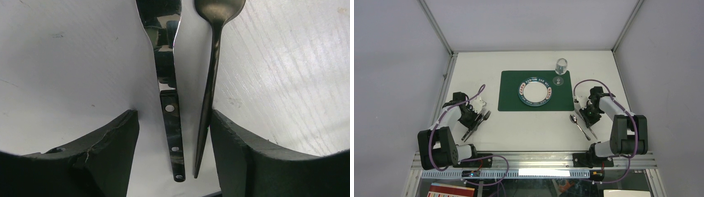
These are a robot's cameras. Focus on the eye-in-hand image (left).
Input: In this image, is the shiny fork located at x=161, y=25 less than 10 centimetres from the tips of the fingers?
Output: yes
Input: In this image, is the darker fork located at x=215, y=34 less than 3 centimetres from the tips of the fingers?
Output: no
